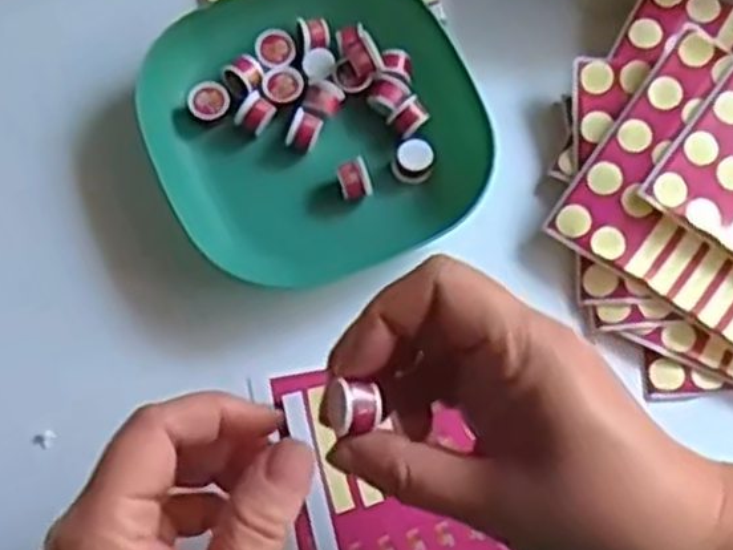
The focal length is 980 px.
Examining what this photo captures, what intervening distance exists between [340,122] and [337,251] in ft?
0.19

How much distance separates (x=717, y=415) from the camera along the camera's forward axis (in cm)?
40.9

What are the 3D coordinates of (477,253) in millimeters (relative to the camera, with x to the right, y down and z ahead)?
(47, -9, 424)

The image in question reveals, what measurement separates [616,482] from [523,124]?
0.21 meters

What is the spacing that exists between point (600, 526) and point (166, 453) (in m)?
0.12

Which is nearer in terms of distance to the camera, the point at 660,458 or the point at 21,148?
the point at 660,458

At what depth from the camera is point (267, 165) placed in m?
0.43

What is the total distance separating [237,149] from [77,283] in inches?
4.30

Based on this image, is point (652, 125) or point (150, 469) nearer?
point (150, 469)

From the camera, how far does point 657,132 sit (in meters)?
0.43

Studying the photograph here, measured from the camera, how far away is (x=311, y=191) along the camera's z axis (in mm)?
427

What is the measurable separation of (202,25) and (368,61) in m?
0.08

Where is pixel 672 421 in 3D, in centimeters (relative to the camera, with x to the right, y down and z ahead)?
(12.7, 6.1, 41.1)

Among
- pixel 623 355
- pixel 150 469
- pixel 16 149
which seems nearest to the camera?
pixel 150 469

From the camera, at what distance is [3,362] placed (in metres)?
0.45

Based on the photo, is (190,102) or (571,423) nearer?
(571,423)

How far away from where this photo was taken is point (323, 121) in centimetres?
43.3

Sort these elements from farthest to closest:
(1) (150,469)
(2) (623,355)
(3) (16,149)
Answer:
(3) (16,149) > (2) (623,355) > (1) (150,469)

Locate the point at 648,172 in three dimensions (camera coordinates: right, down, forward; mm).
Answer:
(118, -43, 421)

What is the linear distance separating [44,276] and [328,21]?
0.587 ft

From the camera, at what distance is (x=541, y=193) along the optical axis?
0.44 meters

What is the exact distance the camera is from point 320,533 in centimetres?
38.1

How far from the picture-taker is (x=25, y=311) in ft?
1.50
